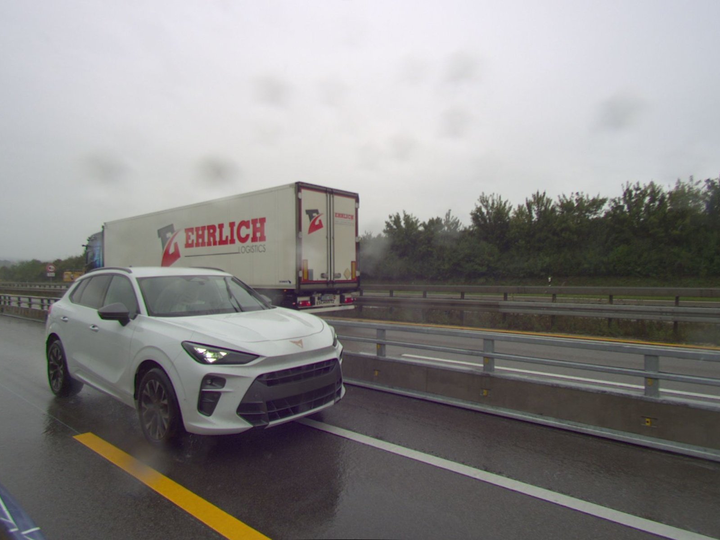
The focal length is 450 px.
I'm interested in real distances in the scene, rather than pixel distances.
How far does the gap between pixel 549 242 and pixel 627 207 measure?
5949 mm

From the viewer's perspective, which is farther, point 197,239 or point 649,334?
point 197,239

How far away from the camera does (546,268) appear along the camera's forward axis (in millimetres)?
36344

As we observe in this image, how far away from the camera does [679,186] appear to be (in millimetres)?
32296

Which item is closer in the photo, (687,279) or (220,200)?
(220,200)

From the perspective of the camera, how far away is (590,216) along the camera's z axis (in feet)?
119

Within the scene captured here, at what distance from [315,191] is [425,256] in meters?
34.5

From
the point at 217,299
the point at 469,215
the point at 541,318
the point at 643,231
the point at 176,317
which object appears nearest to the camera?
the point at 176,317

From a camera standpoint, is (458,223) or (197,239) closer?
(197,239)

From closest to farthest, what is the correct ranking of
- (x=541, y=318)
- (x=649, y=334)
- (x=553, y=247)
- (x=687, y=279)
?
(x=649, y=334), (x=541, y=318), (x=687, y=279), (x=553, y=247)

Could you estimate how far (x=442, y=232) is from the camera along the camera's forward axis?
45.2 meters

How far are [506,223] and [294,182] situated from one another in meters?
31.3

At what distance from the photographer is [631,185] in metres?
34.6

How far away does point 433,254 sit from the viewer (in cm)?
4379

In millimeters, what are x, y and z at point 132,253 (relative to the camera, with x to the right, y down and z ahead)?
(-9668, -672, 18841)

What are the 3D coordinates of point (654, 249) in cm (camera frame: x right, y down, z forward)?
(2099, -138, 3254)

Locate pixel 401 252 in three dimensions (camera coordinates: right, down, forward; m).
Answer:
(1.21, -0.50, 13.12)

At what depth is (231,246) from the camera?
14169 mm

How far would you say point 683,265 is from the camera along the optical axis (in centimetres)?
3092

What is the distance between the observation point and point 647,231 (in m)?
34.4

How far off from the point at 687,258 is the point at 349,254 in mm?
28391

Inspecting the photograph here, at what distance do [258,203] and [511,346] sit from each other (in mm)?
8090

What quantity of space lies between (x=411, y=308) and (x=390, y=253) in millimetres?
2189
